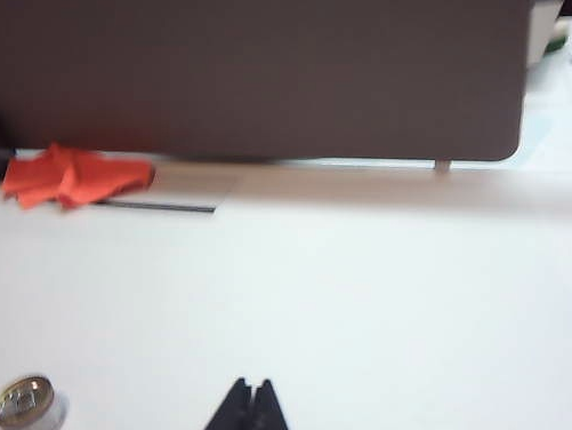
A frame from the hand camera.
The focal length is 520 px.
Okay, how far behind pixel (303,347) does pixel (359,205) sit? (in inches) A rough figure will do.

approx. 7 inches

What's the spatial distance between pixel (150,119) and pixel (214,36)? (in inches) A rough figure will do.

approx. 8 inches

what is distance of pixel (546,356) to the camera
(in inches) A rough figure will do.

approx. 19 inches

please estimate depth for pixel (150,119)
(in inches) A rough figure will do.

approx. 34 inches

